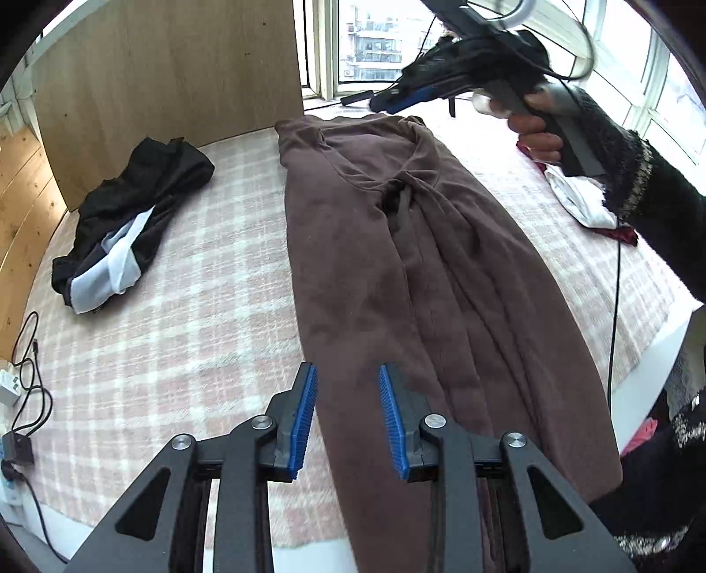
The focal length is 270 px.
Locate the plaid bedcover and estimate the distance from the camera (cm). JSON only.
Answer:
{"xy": [185, 335], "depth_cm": 21.4}

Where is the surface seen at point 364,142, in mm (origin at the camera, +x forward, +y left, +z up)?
(339, -22, 218)

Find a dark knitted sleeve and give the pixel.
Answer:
[640, 176]

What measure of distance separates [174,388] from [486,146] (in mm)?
585

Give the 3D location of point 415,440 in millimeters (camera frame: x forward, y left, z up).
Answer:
(70, -19, -42)

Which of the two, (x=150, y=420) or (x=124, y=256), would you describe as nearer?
(x=150, y=420)

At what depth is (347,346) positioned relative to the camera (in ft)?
0.597

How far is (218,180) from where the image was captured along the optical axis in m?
0.326

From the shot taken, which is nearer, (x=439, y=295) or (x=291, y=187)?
(x=439, y=295)

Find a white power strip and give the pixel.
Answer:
(10, 388)

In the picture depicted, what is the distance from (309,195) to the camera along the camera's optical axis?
0.259 m

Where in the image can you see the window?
[375,49]

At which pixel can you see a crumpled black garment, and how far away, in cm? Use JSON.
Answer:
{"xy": [146, 199], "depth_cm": 26.6}

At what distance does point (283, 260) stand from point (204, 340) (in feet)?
0.346

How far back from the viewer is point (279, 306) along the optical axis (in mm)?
230

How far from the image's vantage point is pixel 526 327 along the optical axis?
197 millimetres

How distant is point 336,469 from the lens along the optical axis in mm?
139

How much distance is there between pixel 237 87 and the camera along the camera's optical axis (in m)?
0.348

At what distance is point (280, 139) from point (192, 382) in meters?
0.324

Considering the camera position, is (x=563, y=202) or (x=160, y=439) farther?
(x=563, y=202)

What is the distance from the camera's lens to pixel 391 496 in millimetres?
127

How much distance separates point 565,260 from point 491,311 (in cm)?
17.2

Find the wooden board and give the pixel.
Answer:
(177, 75)
